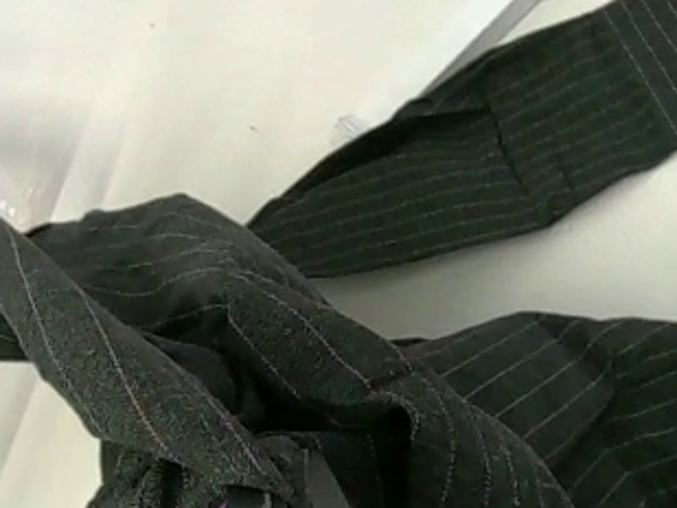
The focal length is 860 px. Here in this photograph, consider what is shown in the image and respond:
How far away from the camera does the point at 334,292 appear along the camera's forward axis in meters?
0.556

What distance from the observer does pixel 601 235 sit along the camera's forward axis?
504mm

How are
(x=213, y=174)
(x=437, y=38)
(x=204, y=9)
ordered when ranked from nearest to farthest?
(x=437, y=38), (x=213, y=174), (x=204, y=9)

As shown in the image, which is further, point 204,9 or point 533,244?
point 204,9

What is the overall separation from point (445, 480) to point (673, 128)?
387 millimetres

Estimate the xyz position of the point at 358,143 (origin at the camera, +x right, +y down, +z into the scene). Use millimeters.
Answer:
(12, -70, 568)

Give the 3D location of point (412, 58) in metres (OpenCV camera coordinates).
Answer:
(0.048, -0.127, 0.584)

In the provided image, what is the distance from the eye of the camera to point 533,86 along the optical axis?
555 millimetres

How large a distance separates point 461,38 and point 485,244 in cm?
14.1

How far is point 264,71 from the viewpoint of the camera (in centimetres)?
66.1

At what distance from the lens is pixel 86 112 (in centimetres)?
72.3

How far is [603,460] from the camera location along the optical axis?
1.197 ft

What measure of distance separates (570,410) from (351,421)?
0.654 feet

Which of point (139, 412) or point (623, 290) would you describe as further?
point (623, 290)

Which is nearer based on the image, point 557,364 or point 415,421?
point 415,421

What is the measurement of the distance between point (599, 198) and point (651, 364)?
0.513 feet

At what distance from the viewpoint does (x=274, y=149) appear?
62.5 centimetres

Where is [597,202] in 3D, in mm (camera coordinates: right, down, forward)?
(150, -29, 513)

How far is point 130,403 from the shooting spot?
0.446ft

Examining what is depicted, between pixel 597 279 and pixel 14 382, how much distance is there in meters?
0.425

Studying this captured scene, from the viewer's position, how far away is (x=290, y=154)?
618 millimetres

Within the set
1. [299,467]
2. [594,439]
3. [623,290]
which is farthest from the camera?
[623,290]

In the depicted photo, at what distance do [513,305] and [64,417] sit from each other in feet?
1.073
